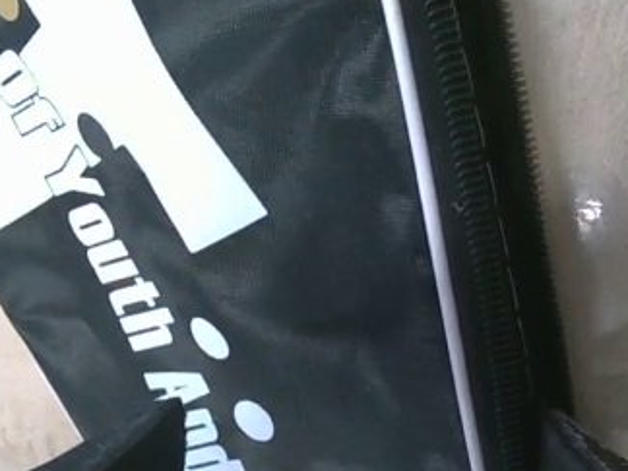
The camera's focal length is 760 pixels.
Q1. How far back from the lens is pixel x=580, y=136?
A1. 125 millimetres.

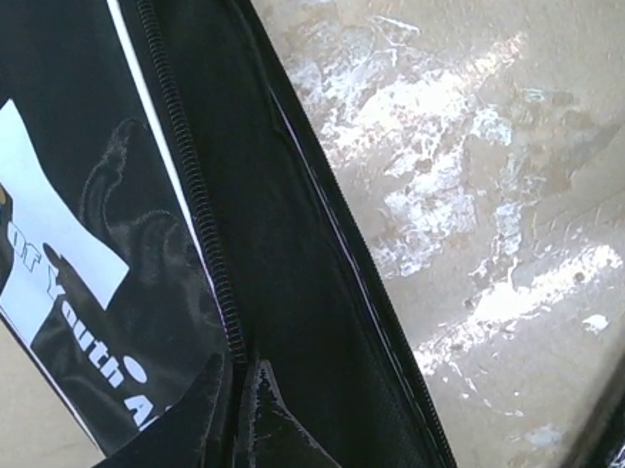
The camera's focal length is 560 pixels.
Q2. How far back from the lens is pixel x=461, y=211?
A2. 270 millimetres.

